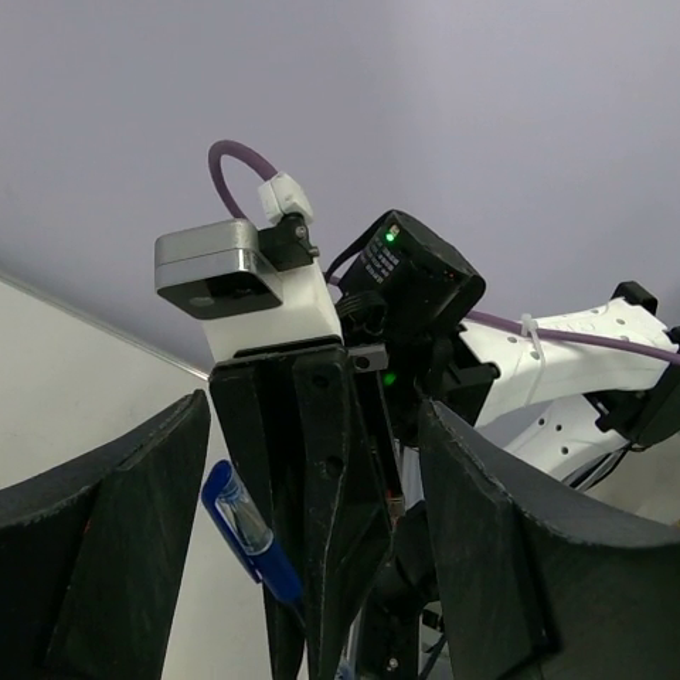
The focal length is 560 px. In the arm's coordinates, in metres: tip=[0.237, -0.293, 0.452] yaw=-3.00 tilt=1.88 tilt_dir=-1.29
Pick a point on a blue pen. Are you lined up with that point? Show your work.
Blue pen: at (231, 509)
Where the gripper would land, going straight down: (254, 519)
Gap right in the picture ≈ -0.009 m
Gap up in the picture ≈ -0.004 m
Picture right, in the arm's axes = (cos(yaw), sin(yaw)) = (cos(-3.00), sin(-3.00)) = (-0.990, -0.141)
Picture up, in the arm's axes = (-sin(yaw), cos(yaw)) = (0.141, -0.990)
Move = gap right · picture right + gap up · picture up = -0.009 · (-0.990, -0.141) + (-0.004) · (0.141, -0.990) = (0.008, 0.005) m
Target = tip + move = (0.237, -0.293) + (0.008, 0.005) = (0.245, -0.288) m
Length of the move = √(0.008² + 0.005²) = 0.009 m
Lined up (within 0.02 m)? 0.009 < 0.02, so yes
